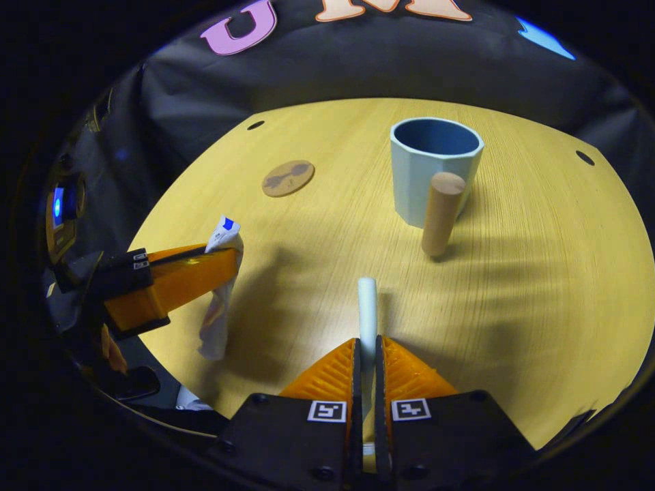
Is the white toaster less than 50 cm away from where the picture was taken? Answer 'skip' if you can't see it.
skip
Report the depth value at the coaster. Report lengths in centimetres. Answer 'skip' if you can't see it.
Maybe 32.0 cm.
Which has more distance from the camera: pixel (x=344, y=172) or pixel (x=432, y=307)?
Pixel (x=344, y=172) is more distant.
